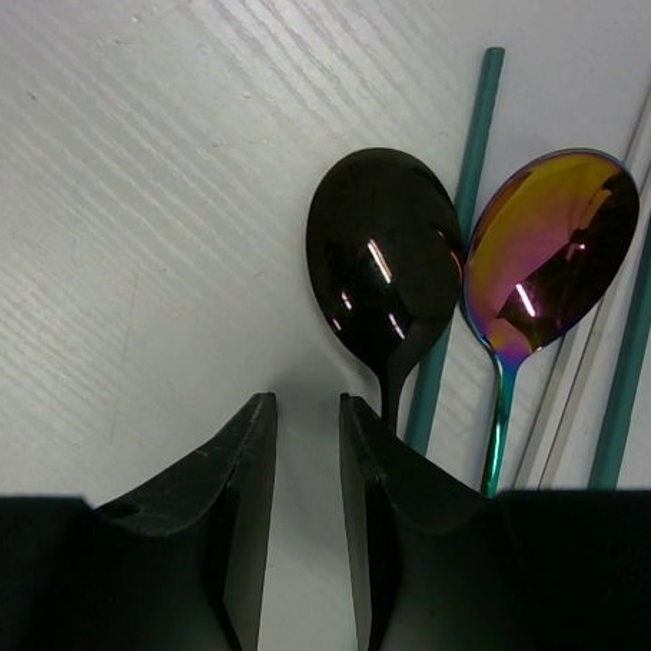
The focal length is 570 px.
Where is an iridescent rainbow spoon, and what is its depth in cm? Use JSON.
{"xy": [551, 253], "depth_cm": 12.7}
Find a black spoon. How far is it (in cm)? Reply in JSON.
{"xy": [384, 261], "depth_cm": 13.4}
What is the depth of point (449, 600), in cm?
5.0
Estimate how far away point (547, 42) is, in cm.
13.9
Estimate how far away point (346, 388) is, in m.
0.153
